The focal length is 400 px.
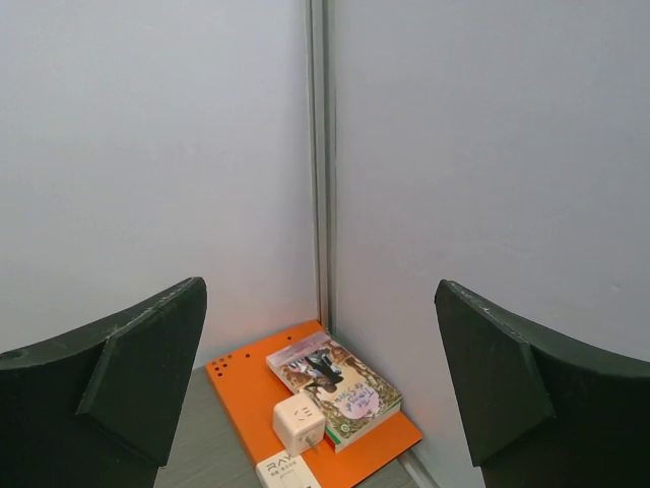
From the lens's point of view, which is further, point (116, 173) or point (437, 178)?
point (116, 173)

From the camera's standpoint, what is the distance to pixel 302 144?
0.638m

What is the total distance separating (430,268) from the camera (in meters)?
0.499

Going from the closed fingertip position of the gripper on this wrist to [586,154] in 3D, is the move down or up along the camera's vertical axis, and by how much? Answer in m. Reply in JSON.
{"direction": "up", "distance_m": 0.087}

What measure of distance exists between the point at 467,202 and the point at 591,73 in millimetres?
160

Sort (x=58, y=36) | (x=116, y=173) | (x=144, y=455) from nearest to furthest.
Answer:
(x=144, y=455) → (x=58, y=36) → (x=116, y=173)

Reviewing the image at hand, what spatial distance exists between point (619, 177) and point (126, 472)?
0.342 meters

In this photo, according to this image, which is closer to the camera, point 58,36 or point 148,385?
point 148,385

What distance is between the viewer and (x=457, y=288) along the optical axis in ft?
0.430

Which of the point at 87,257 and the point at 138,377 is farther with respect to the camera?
the point at 87,257

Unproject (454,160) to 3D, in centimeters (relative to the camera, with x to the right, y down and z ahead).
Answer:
(13.6, -8.9, 42.3)

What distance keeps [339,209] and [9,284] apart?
1.575 feet

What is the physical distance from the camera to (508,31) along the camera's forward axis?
33.6 cm

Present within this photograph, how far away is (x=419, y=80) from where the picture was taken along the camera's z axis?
439 millimetres

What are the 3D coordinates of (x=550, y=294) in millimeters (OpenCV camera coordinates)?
(203, 46, 356)

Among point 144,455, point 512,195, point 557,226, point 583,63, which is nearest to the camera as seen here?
point 144,455

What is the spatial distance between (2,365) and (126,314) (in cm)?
3.9

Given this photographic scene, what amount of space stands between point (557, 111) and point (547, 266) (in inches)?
5.24

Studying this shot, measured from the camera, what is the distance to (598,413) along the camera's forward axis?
60 mm

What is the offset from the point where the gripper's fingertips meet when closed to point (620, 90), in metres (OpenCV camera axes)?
(0.208, -0.124, 0.126)

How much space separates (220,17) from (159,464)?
0.536m

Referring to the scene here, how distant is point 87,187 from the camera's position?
517 mm

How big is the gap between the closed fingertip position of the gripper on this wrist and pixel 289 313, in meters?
0.647

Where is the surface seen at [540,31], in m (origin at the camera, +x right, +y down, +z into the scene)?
(0.170, -0.169, 0.313)

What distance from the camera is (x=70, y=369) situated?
7.3 cm

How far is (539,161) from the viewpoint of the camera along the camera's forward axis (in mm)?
339

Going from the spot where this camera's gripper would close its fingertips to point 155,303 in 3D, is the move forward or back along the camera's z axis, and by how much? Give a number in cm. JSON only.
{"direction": "back", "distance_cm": 3.6}
